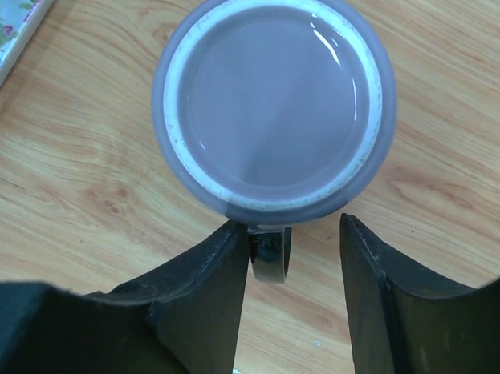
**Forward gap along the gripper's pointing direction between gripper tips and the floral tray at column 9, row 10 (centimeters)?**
~11 cm

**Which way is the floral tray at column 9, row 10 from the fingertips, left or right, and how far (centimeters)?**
15 cm left

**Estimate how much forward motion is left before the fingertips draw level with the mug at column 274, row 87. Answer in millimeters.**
~11 mm

